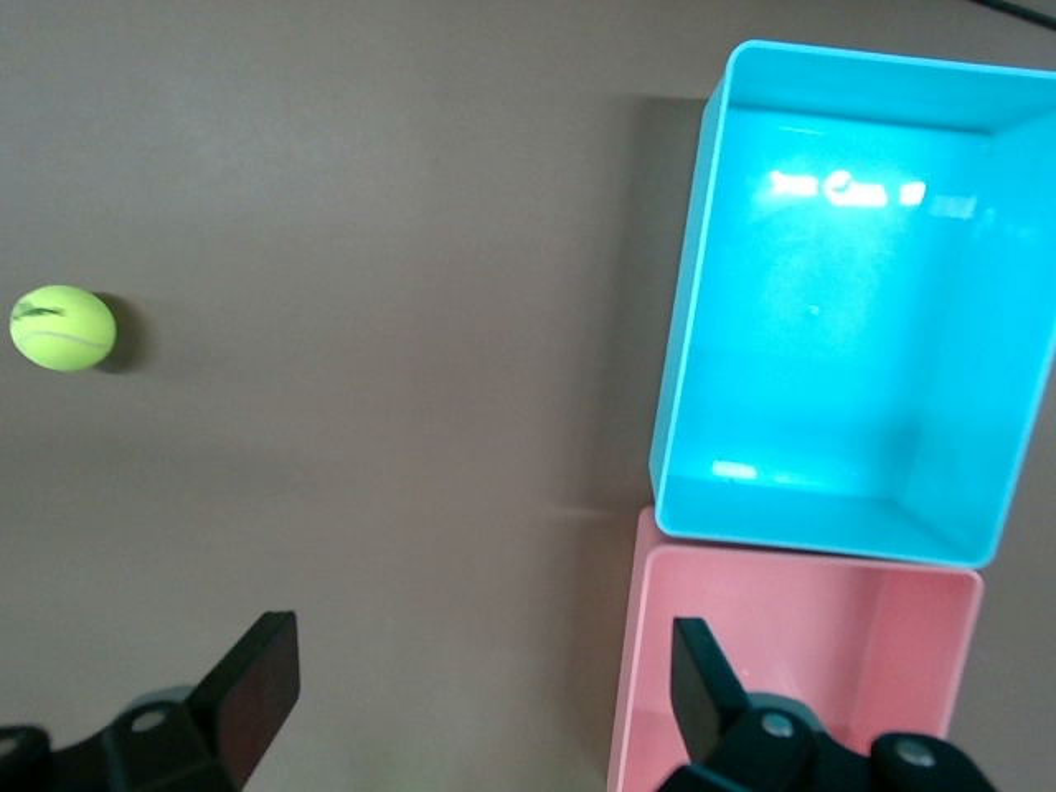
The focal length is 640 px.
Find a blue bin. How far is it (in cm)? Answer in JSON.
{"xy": [863, 322], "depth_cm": 51.3}
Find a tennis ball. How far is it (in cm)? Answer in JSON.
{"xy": [63, 329], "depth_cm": 47.9}
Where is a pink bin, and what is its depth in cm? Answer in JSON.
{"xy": [863, 639], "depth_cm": 56.7}
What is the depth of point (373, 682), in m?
0.591
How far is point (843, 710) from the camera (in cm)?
58.3
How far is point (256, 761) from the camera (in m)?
0.127
